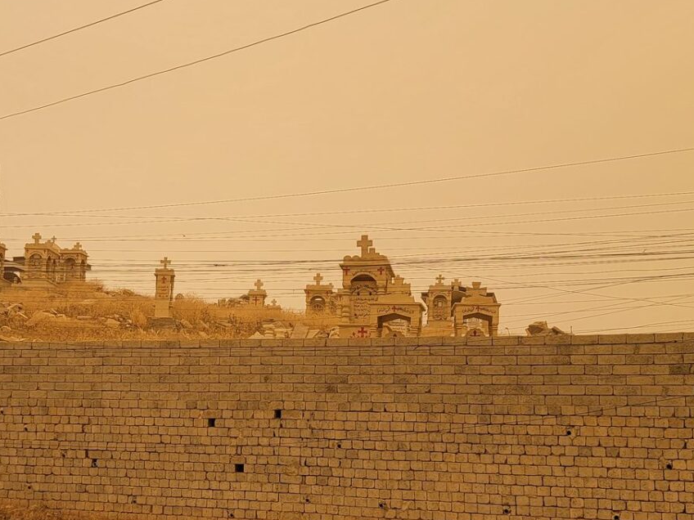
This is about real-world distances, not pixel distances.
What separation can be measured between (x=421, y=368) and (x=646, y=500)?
3.16 m

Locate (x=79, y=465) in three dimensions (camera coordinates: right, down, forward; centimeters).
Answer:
(-428, 333, 1255)

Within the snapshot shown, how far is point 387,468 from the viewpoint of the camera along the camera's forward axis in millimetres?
11813

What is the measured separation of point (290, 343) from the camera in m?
12.5

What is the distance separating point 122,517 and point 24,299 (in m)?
30.5

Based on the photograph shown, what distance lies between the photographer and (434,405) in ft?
39.0

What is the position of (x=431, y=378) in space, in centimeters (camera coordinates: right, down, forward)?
(112, 169, 1197)

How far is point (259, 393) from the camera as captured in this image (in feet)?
40.6

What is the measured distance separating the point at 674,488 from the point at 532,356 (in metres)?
2.26

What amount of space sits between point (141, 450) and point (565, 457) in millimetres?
6064

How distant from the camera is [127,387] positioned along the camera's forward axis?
1267 centimetres

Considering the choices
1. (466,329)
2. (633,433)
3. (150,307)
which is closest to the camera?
(633,433)

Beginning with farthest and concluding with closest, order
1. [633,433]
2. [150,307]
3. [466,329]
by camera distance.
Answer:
1. [150,307]
2. [466,329]
3. [633,433]

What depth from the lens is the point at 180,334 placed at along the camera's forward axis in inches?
1184

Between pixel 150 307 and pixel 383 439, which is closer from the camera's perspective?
pixel 383 439

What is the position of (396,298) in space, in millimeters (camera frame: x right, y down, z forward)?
(1317, 1186, 25057)

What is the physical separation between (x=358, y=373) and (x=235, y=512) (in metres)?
2.78

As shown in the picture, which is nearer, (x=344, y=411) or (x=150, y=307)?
(x=344, y=411)

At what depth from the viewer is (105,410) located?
12641 millimetres

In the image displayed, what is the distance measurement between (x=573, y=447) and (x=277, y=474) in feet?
13.2

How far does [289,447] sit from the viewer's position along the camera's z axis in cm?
1216

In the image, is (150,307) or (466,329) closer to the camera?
(466,329)

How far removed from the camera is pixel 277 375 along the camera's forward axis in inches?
488
